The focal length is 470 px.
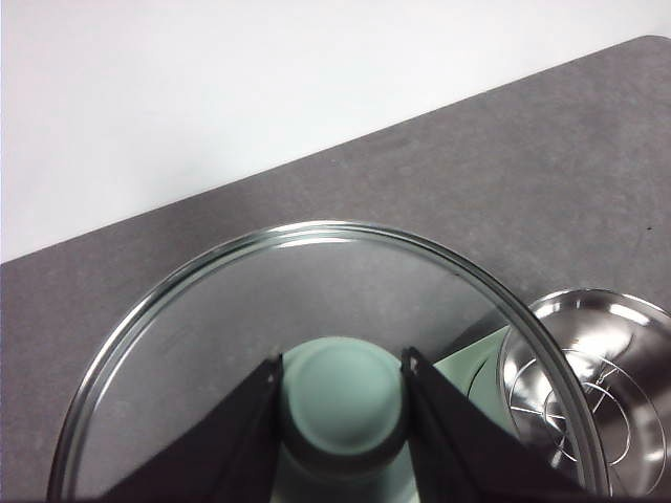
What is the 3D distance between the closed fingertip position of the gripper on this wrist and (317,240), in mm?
60

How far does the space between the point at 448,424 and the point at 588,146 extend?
0.653m

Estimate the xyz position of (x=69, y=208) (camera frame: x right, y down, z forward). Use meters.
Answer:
(-0.279, -0.045, 0.489)

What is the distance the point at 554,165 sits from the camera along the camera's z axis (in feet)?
2.005

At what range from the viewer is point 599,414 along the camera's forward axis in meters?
0.387

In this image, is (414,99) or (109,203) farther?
(414,99)

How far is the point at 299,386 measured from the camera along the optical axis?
0.099 meters

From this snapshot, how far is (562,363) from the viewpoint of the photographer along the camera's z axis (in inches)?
6.05

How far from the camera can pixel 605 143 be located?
639 millimetres

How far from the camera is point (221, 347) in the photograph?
169 millimetres

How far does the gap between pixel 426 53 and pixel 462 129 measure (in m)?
0.115

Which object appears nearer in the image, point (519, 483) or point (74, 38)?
point (519, 483)

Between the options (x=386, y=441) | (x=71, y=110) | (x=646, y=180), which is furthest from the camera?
(x=646, y=180)

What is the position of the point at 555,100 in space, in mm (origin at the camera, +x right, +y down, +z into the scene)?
(303, -218, 685)

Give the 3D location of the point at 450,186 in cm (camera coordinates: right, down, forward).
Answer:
(13.1, -8.1, 58.4)

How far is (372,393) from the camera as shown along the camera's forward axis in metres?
0.099

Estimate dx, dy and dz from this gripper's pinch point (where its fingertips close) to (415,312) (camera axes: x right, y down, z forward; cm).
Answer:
(6.9, 2.9, 33.8)

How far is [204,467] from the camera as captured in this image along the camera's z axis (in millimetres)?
74

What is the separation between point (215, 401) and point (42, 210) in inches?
16.13

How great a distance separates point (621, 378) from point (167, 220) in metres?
0.468

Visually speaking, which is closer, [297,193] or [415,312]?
[415,312]

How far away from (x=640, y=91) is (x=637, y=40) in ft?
0.469

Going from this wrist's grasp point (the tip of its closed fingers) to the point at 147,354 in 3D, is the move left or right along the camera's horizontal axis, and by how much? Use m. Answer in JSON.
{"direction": "left", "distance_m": 0.064}

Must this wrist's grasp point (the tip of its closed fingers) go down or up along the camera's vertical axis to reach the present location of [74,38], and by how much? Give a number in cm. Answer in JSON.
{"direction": "up", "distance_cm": 19.7}

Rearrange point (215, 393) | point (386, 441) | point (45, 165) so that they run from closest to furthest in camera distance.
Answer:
1. point (386, 441)
2. point (215, 393)
3. point (45, 165)

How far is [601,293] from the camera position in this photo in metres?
0.349
